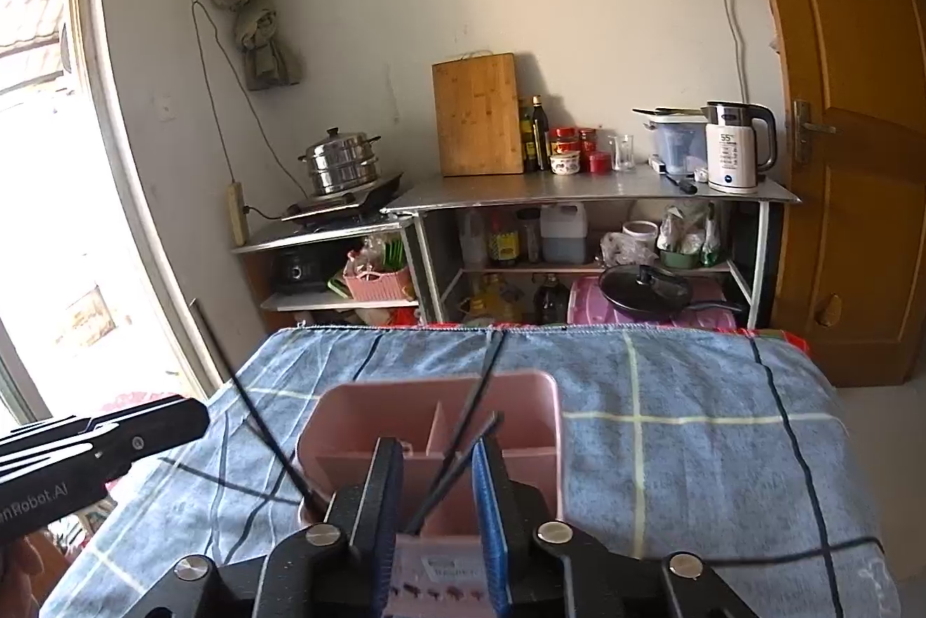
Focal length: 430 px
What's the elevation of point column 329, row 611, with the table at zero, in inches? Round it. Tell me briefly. Relative to the table, the height of point column 329, row 611 is 9 in.
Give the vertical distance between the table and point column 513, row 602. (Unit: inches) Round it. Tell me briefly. Point column 513, row 602 is 9 in above the table.
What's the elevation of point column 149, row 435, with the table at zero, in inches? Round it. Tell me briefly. Relative to the table, the height of point column 149, row 435 is 8 in.
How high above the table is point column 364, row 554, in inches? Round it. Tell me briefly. Relative to the table, the height of point column 364, row 554 is 9 in.
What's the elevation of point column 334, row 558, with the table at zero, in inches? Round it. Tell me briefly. Point column 334, row 558 is 9 in above the table.
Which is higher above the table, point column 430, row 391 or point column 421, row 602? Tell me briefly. Of point column 430, row 391 and point column 421, row 602, point column 430, row 391 is higher.
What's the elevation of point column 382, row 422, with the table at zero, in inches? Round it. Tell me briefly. Point column 382, row 422 is 4 in above the table.
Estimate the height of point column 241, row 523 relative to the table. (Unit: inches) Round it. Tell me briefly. Relative to the table, the height of point column 241, row 523 is 0 in.
